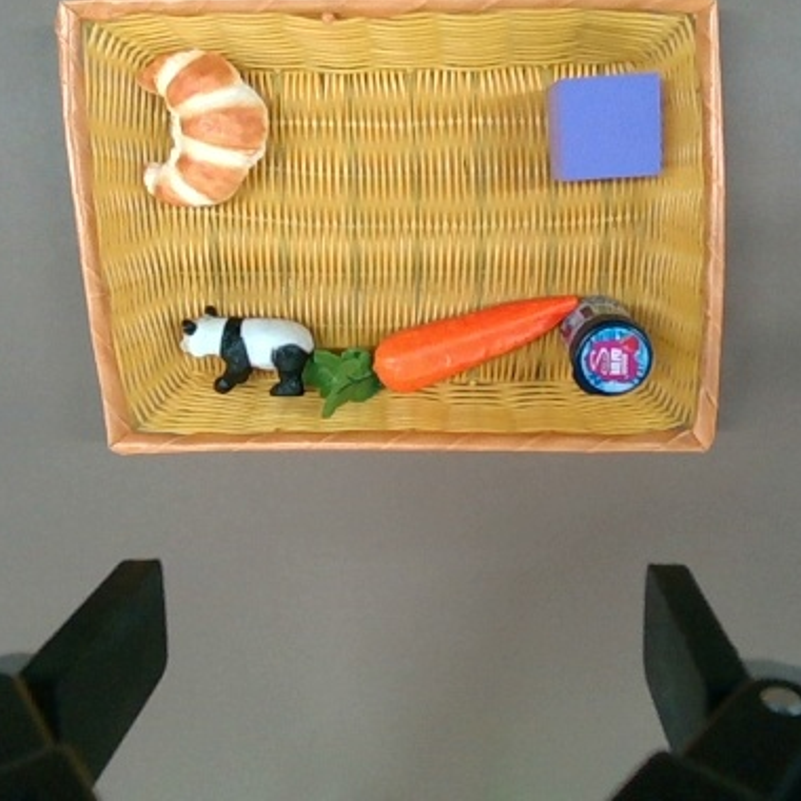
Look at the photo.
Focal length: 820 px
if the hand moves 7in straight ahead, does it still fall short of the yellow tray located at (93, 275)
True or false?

true

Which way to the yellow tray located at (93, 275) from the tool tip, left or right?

left

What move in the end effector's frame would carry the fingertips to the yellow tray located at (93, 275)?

left by 8.6in, up by 2.0in, forward by 13.8in

